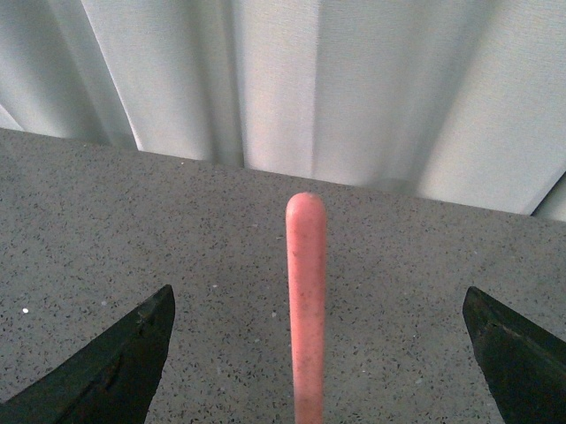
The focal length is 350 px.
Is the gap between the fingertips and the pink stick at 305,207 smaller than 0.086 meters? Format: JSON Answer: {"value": true}
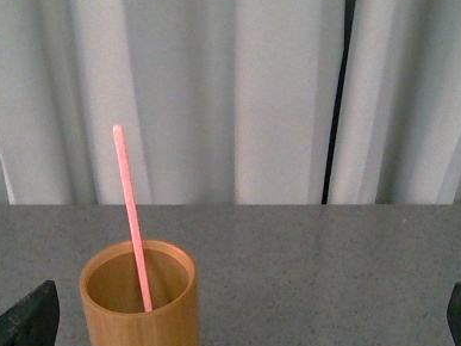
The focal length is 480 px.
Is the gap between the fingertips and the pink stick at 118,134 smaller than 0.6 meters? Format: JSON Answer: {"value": true}
